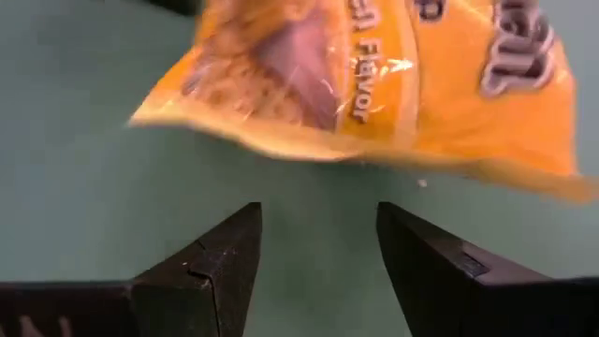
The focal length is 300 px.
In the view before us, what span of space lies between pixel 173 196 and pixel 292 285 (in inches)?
2.48

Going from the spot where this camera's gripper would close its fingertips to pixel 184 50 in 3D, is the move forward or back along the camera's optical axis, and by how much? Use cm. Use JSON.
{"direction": "forward", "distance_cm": 3.9}

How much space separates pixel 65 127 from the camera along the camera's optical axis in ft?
0.48

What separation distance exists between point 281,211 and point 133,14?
0.413 ft

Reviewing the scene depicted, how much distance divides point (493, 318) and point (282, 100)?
7.7 cm

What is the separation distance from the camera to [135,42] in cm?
15.2

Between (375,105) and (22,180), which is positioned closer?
(375,105)

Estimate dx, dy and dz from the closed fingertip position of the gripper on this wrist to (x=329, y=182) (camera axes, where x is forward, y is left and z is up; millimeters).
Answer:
(19, -2, 14)

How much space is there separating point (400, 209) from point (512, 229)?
0.175 ft

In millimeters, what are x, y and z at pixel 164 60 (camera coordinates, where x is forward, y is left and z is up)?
(148, 65, 53)

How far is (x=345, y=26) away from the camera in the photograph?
3.89 inches

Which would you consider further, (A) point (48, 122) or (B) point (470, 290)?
(A) point (48, 122)

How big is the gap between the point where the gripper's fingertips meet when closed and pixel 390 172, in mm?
37

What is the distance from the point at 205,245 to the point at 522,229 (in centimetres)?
11.7

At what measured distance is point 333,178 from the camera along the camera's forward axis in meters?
0.13

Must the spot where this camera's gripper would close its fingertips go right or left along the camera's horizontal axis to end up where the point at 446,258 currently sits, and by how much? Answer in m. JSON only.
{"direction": "right", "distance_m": 0.023}

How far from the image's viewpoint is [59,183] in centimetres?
14.0

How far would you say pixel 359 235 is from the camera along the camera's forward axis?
0.12 metres

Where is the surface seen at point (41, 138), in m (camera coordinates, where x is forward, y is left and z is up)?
(0.145, 0.122, 0.015)

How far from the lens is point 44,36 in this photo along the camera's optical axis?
6.22 inches

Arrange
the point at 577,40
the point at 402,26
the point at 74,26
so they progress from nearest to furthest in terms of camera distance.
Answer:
the point at 402,26 → the point at 577,40 → the point at 74,26

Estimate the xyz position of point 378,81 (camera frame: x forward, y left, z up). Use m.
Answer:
(0.097, -0.025, 0.028)

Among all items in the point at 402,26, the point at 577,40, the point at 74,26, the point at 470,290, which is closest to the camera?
the point at 470,290

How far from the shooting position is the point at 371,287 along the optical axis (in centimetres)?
11.8

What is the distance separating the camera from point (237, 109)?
3.85 inches

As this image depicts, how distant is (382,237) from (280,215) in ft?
0.14
